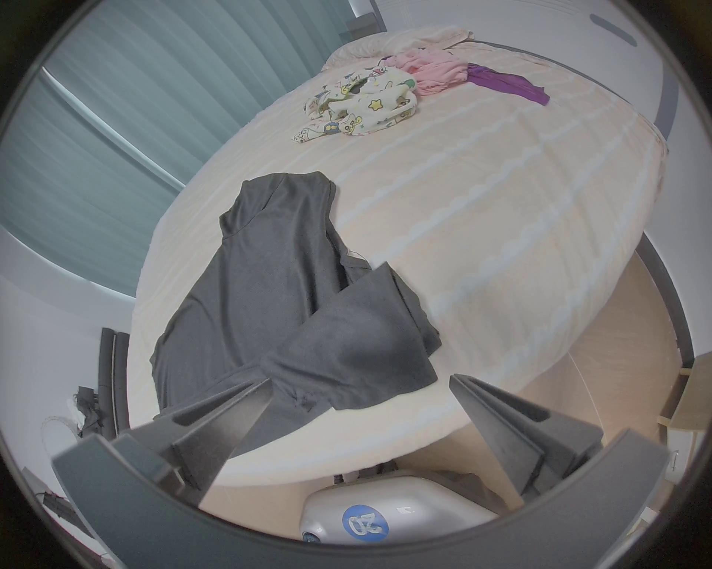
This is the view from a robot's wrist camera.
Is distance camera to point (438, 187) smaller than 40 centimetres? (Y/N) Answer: Y
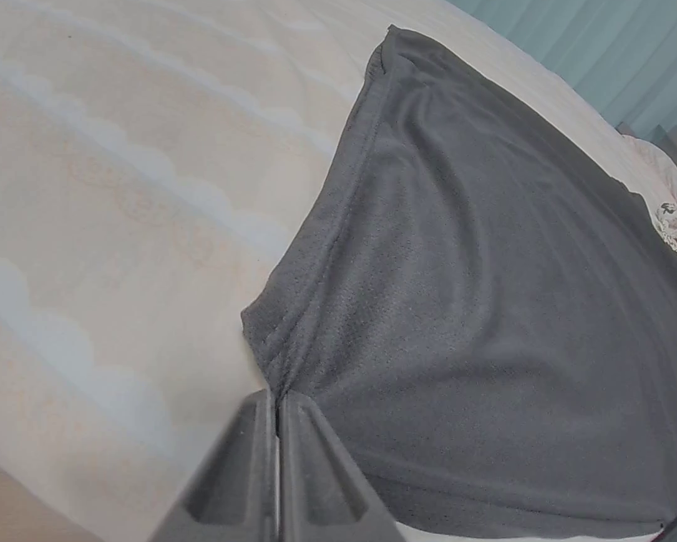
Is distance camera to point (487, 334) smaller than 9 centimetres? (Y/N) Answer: N
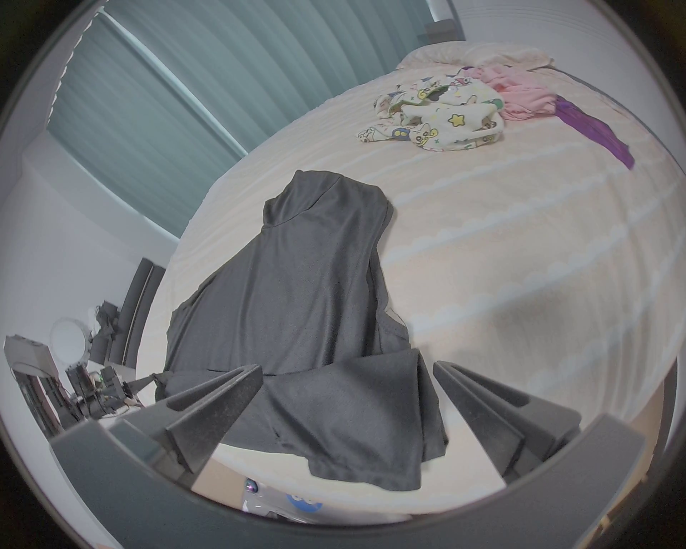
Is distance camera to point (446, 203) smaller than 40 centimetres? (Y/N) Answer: Y
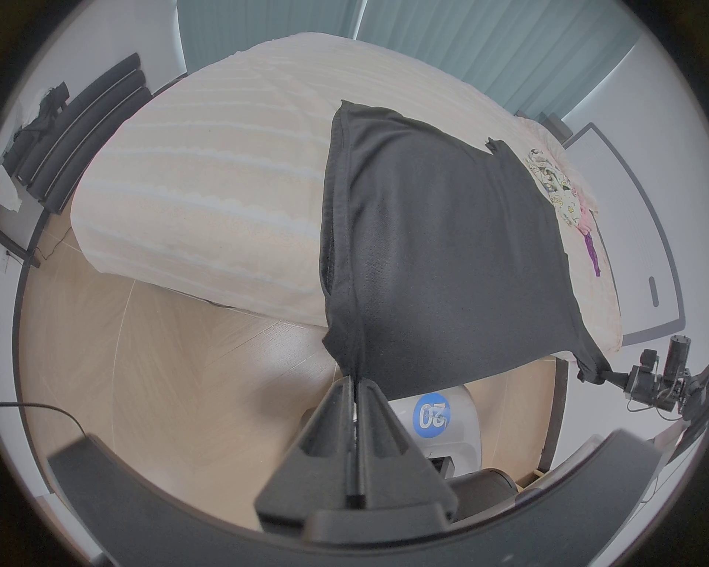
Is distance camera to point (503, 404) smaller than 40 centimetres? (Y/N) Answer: N
